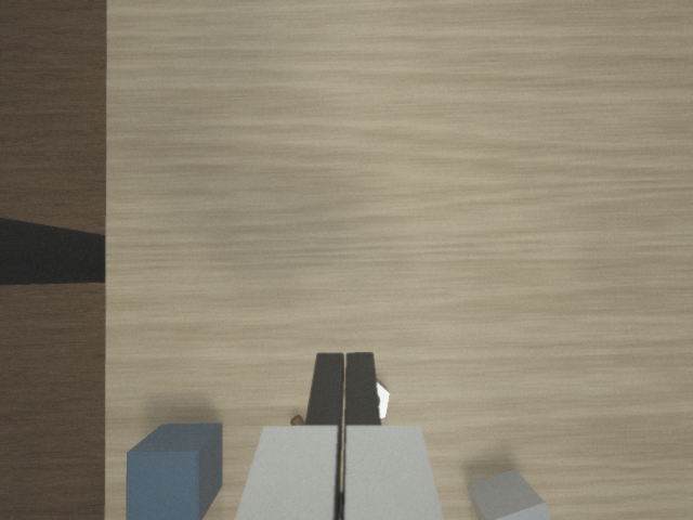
How far away does the block at 174,472 sit from the point where this was shot? Tell me briefly.
Answer:
Estimated at 7.6 in.
closer one? the spot at 473,222 / the spot at 20,437
Answer in a sentence.
Answer:
The spot at 473,222 is closer.
Say how far the block at 174,472 is from the spot at 644,47. Answer in a sentence.
Answer:
My estimate is 16.0 in.
